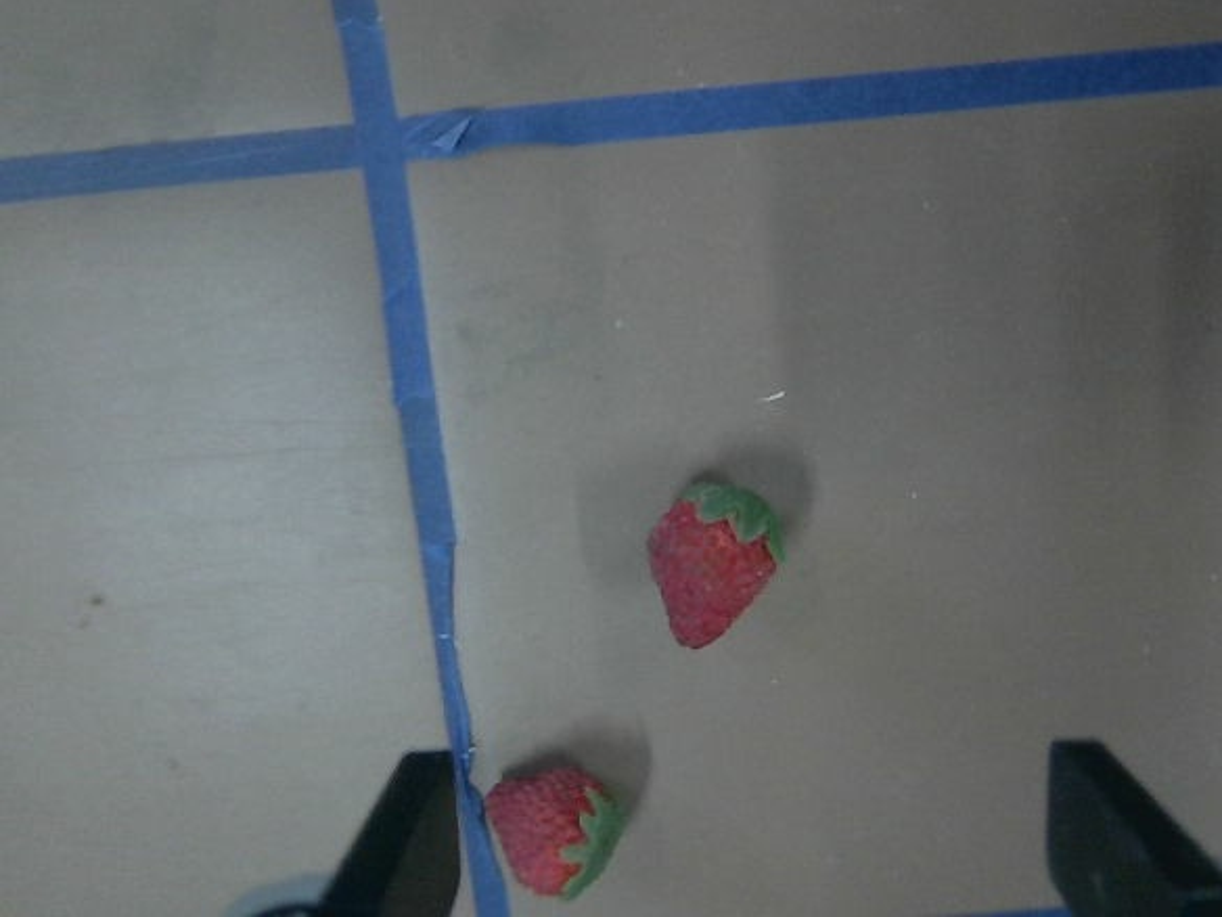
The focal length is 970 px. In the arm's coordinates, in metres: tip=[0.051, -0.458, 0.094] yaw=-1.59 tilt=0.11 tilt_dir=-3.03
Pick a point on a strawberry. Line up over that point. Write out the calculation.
Strawberry: at (714, 549)
Where the gripper would land: (722, 601)
Offset right in the picture ≈ -0.002 m
Offset up in the picture ≈ 0.013 m
Picture right, in the arm's axes = (cos(yaw), sin(yaw)) = (cos(-1.59), sin(-1.59)) = (-0.019, -1.000)
Picture up, in the arm's axes = (-sin(yaw), cos(yaw)) = (1.000, -0.019)
Move = offset right × picture right + offset up × picture up = -0.002 × (-0.019, -1.000) + 0.013 × (1.000, -0.019) = (0.013, 0.002) m
Goal = tip + move = (0.051, -0.458) + (0.013, 0.002) = (0.064, -0.456) m
Length of the move = √(0.013² + 0.002²) = 0.013 m
Already lined up (within 0.02 m)? 0.013 < 0.02, so yes
